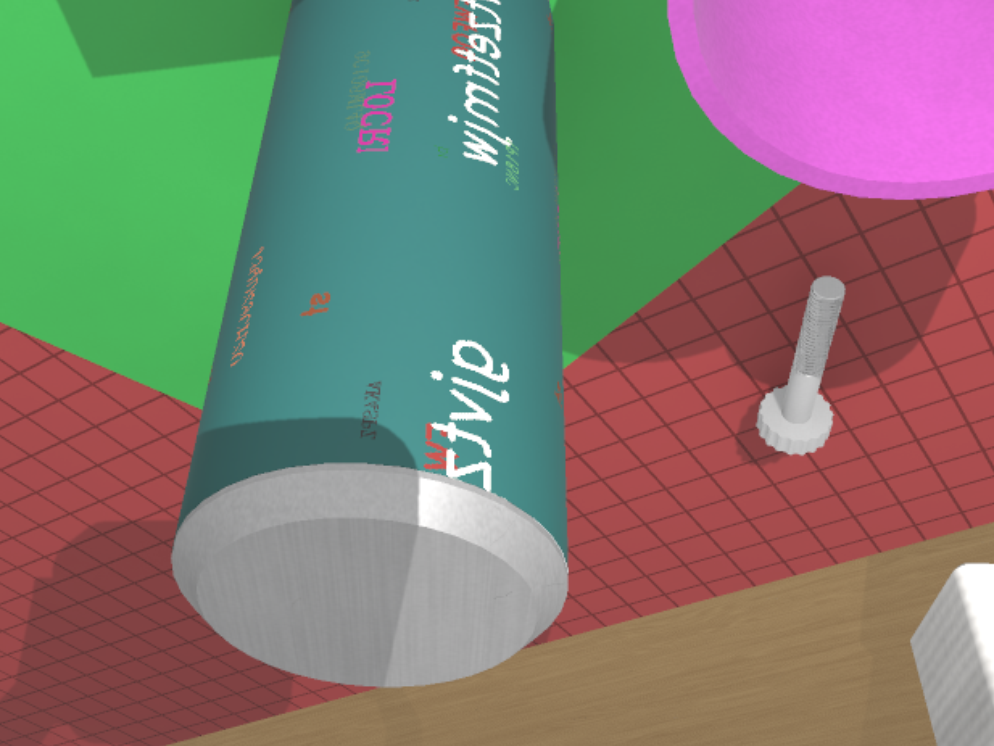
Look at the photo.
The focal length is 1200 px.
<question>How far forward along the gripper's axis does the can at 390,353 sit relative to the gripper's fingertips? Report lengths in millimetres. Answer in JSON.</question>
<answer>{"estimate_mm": 35}</answer>
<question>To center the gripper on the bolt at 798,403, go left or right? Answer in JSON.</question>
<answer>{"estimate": "right"}</answer>
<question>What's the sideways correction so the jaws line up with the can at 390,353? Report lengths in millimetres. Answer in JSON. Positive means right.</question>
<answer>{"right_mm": -7}</answer>
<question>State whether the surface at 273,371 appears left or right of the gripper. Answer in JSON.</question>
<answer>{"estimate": "left"}</answer>
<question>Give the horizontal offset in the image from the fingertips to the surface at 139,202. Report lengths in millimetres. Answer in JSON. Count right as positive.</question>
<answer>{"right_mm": -76}</answer>
